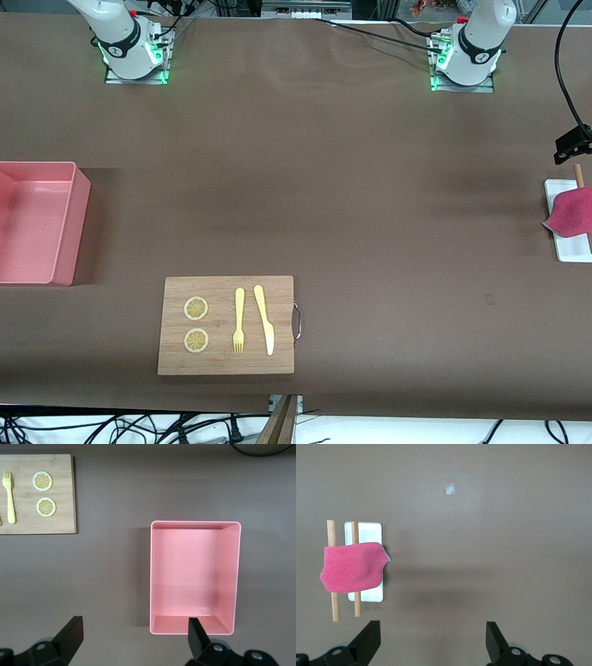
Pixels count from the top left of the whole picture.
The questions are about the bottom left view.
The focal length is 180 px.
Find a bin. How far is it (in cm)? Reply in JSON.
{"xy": [194, 578], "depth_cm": 59.3}
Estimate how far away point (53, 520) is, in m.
0.564
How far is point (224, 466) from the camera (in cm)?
55.3
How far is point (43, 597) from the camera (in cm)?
60.6
